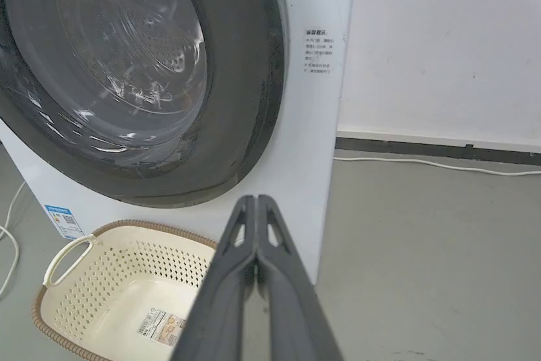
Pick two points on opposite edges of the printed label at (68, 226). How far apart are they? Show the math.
Real size: about 9.0 cm
Edge pixels: (55, 206), (76, 238)
Size in pixels = sqrt((76 - 55)^2 + (238 - 206)^2) = 38 px
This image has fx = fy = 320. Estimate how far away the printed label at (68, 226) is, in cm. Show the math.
Depth = focal length * real size / size in pixels = 320 * 9.0 / 38 = 75.8 cm
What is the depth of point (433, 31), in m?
0.756
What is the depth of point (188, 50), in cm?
41.5
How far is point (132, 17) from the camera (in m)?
0.413
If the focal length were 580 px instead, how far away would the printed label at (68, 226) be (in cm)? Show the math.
Depth = focal length * real size / size in pixels = 580 * 9.0 / 38 = 137.4 cm
